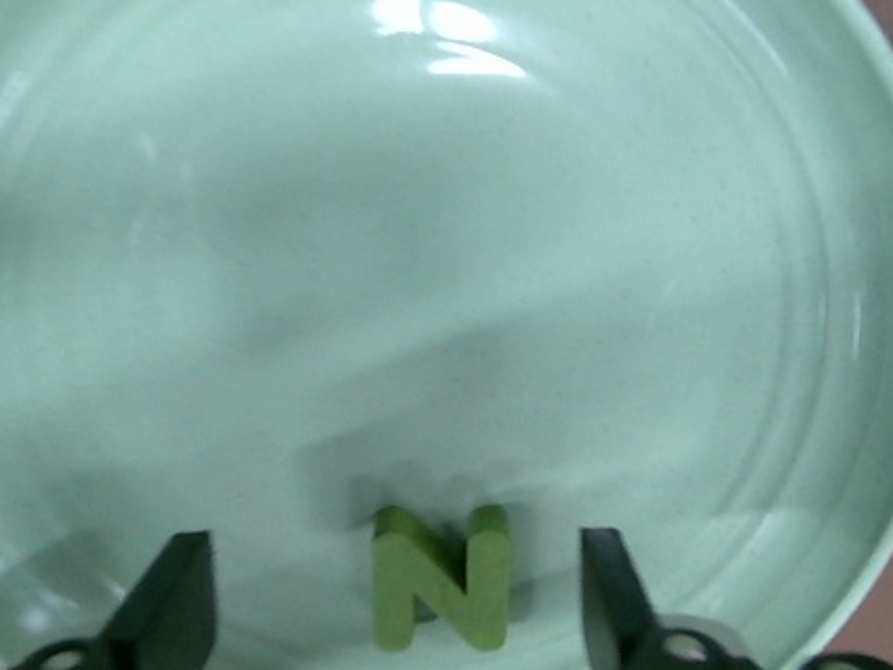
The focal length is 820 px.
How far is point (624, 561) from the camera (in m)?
0.136
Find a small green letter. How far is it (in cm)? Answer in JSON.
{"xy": [413, 565], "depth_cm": 17.3}
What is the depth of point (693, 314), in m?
0.165
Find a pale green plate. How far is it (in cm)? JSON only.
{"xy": [386, 133], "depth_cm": 15.6}
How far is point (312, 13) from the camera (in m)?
0.150
